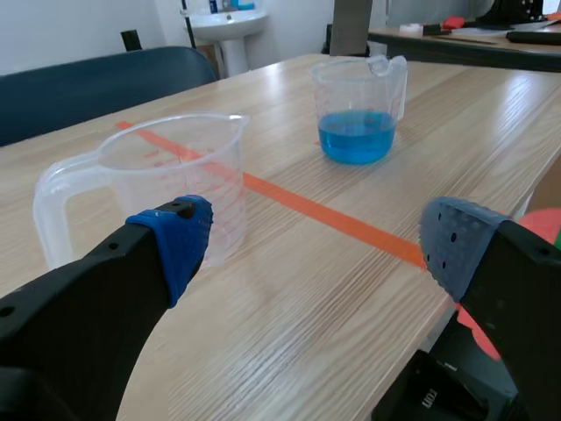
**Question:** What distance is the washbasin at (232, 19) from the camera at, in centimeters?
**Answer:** Looks like 188.9 cm.

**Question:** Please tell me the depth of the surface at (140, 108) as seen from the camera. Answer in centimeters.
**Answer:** 60.1 cm.

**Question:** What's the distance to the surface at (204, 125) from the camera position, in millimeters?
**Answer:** Looks like 252 mm.

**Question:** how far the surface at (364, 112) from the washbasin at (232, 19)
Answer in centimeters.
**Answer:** Close to 189.5 cm.

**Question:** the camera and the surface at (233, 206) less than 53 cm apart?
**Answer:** Yes

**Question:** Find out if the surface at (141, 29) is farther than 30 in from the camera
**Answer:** Yes

